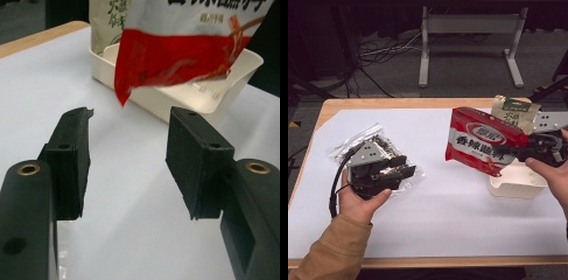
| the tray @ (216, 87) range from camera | 45 cm |
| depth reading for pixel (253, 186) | 7 cm |
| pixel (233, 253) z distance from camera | 8 cm |
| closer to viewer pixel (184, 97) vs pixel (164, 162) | pixel (164, 162) |
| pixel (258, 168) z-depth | 8 cm |
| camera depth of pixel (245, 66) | 40 cm |
